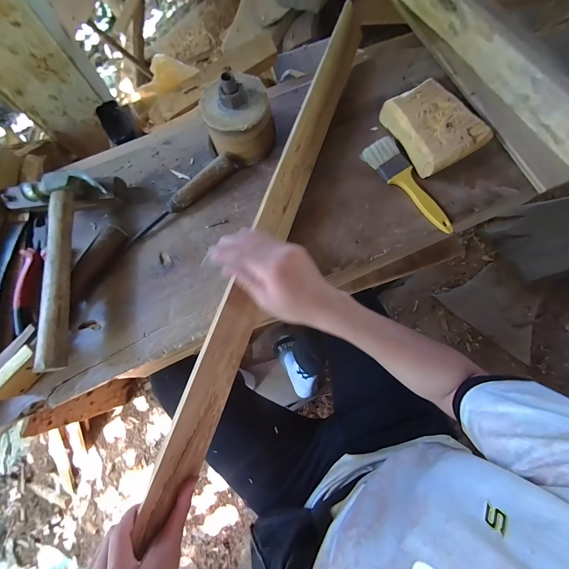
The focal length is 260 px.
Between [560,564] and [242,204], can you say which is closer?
[560,564]

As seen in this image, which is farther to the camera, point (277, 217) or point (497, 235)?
point (497, 235)

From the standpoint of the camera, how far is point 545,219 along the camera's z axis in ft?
3.81

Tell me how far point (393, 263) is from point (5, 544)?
289.4cm

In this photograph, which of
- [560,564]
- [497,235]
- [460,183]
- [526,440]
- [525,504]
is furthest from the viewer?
[497,235]

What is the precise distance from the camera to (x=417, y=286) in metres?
1.08

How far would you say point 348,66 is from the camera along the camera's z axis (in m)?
0.45

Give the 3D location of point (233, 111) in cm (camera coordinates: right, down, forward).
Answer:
(-7.2, -24.6, 37.1)

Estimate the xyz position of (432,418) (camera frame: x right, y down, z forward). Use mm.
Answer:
(263, 239, 465)

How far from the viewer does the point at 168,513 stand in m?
0.30

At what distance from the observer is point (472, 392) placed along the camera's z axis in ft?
1.07

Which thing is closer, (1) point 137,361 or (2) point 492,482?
(2) point 492,482

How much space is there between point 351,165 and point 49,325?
1.562 feet

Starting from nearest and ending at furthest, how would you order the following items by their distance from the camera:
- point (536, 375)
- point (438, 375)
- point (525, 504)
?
point (525, 504) < point (438, 375) < point (536, 375)

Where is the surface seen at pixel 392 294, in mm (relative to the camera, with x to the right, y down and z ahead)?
(449, 43, 1088)

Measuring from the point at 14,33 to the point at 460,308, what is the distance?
1.41 metres

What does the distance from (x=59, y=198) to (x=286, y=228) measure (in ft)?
1.10

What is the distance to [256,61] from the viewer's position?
524 millimetres

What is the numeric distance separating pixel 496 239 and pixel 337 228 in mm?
1029

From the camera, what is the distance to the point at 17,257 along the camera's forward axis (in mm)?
403

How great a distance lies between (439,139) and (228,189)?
318 mm

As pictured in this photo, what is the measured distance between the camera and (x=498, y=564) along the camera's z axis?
0.628 ft

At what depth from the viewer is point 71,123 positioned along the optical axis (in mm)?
605
